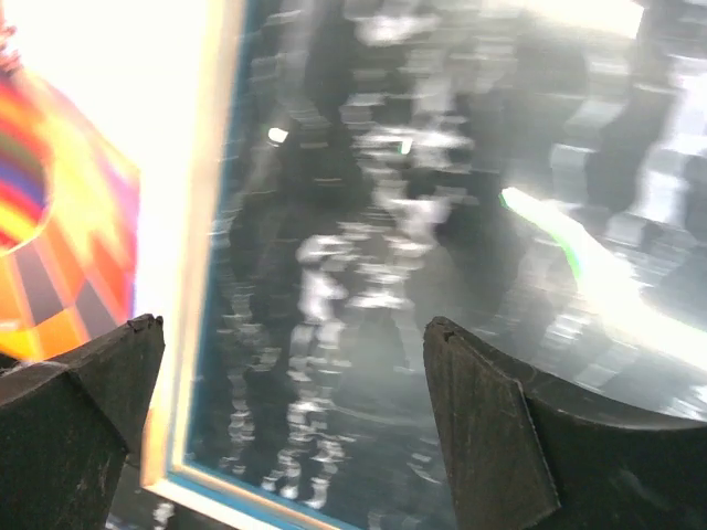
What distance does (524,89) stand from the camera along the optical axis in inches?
8.14

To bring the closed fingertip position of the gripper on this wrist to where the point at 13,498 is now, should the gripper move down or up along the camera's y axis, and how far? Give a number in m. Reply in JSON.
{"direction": "down", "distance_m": 0.018}

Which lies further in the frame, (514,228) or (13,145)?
(13,145)

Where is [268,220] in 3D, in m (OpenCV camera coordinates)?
(-0.045, -0.024, 0.250)

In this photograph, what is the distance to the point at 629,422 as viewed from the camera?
64 mm

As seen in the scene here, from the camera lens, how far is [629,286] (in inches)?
8.84

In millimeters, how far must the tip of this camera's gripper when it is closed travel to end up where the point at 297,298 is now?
115

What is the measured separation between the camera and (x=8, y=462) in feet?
0.225

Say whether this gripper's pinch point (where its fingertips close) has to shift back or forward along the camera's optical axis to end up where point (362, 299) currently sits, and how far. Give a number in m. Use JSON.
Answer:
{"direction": "forward", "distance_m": 0.106}

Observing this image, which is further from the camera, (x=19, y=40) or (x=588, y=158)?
(x=19, y=40)

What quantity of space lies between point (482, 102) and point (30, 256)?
28.1 cm

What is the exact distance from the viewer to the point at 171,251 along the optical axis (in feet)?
0.871

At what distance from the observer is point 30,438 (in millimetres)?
74

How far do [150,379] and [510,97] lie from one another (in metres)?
0.179

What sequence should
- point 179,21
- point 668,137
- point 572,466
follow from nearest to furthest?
1. point 572,466
2. point 668,137
3. point 179,21

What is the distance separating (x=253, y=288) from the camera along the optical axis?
0.267 metres

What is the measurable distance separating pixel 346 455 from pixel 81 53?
0.270 m

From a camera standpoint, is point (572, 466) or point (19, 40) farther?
point (19, 40)

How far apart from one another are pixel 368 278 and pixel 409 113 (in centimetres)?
8.3

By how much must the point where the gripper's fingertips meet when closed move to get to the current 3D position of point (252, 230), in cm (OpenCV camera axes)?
(-3.5, -3.8, 10.7)

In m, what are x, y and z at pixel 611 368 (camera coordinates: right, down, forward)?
(0.123, 0.050, 0.239)

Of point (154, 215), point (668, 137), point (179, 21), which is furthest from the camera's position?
point (154, 215)

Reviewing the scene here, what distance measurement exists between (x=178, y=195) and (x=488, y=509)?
0.217m

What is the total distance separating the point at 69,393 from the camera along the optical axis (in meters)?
0.087

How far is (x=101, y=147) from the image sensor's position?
253 mm

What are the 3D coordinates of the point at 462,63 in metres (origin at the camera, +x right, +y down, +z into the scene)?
(0.046, -0.086, 0.208)

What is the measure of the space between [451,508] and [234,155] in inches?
9.35
